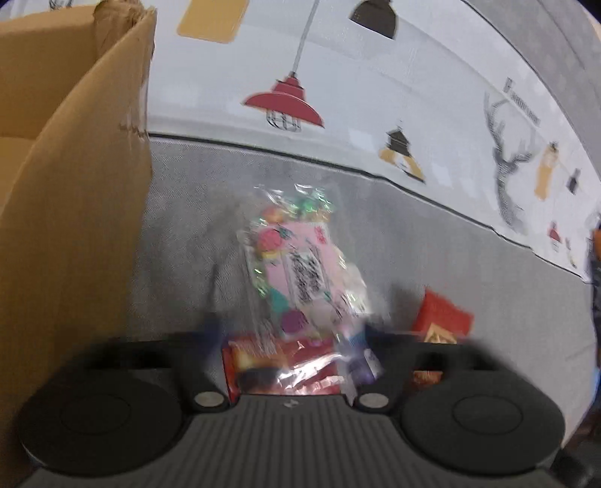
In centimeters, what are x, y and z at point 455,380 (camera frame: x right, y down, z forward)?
(4.3, 3.4, 6.0)

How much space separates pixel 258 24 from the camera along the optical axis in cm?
21.3

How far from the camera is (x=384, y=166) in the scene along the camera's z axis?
260 millimetres

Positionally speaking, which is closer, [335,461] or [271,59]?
[335,461]

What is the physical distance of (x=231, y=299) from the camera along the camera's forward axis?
0.17 metres

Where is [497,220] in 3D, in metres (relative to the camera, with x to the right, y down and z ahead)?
(0.292, -0.046, 0.320)

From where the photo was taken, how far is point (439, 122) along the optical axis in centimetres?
29.2

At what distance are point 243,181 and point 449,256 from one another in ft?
0.69

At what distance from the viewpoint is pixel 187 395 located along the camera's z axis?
61mm

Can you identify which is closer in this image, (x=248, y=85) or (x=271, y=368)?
(x=271, y=368)

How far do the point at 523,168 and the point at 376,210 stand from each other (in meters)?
0.37

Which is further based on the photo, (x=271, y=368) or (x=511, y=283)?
(x=511, y=283)

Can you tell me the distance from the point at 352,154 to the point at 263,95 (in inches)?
4.04

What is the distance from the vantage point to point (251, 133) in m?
0.22

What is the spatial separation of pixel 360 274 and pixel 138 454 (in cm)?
18.7

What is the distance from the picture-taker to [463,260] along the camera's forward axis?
10.20 inches

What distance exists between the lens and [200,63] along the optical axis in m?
0.21

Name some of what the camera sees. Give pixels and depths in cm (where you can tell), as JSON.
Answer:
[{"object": "open cardboard box", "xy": [75, 169]}, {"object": "deer", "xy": [503, 167], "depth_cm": 33.9}, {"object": "pink label", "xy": [301, 263], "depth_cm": 17.3}, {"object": "red wrapper", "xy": [263, 357], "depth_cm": 14.9}]
